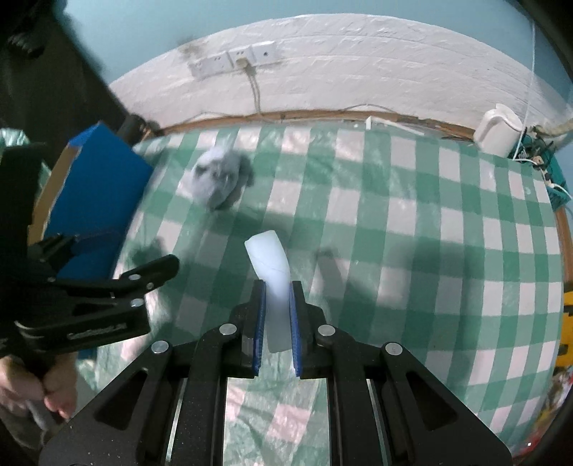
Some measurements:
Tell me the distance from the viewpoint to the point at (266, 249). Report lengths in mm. 128 millimetres.
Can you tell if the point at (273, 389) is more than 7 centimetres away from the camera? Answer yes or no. Yes.
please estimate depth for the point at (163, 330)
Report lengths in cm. 19.2 centimetres.
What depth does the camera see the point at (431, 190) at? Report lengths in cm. 18.6 centimetres.
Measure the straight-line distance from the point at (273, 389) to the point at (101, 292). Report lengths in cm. 15.3 centimetres.
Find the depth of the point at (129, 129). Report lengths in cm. 77.4 centimetres.
